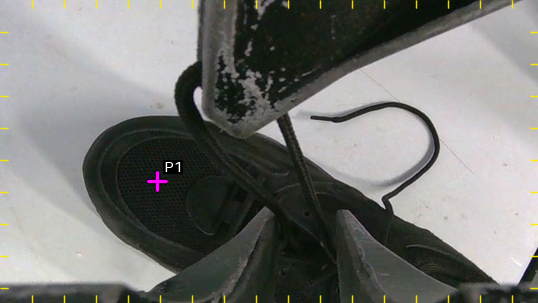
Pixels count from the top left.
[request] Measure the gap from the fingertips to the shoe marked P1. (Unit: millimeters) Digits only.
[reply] 87
